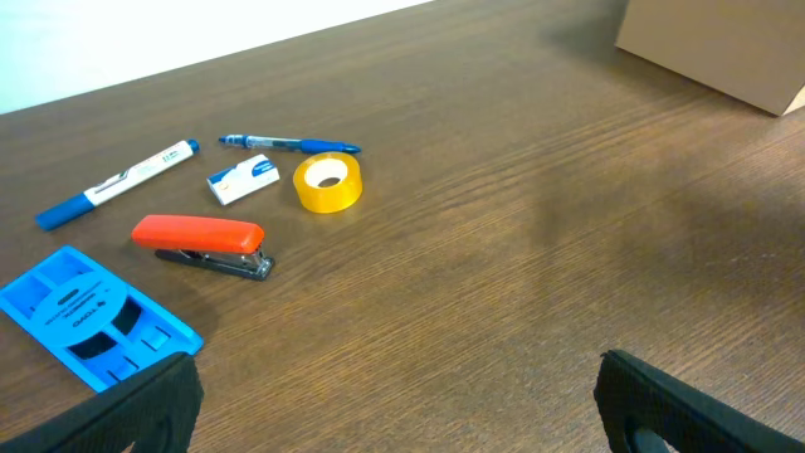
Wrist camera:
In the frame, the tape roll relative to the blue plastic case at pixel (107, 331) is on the right.
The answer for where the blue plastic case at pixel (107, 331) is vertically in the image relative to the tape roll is down.
